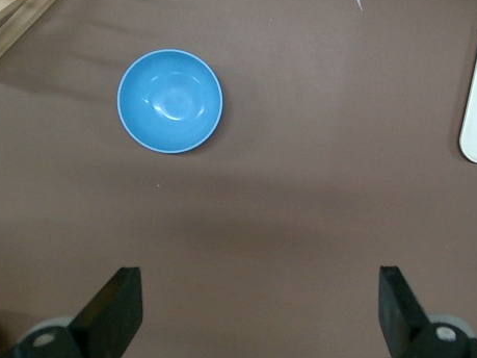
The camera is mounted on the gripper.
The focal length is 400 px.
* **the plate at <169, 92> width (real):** 135 mm.
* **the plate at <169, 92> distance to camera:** 560 mm.
